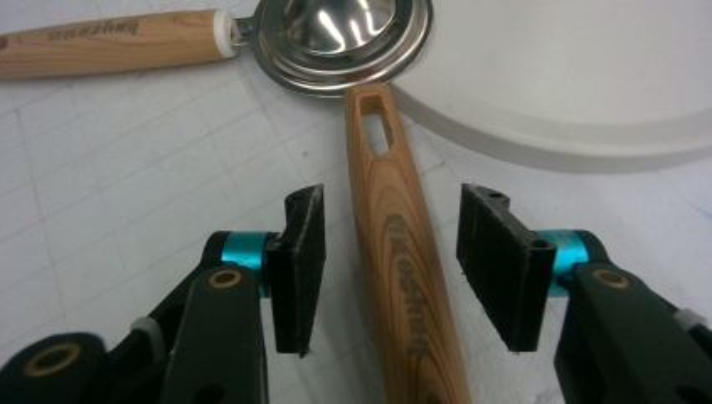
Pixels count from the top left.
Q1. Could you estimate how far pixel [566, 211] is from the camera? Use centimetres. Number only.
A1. 12.4

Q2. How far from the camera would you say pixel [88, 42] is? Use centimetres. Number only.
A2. 14.5

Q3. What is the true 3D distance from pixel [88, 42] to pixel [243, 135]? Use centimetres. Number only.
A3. 7.2

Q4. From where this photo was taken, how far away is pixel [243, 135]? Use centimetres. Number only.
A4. 14.5

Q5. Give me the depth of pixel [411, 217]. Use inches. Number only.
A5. 4.3

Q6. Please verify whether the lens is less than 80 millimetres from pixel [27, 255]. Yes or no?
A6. No.

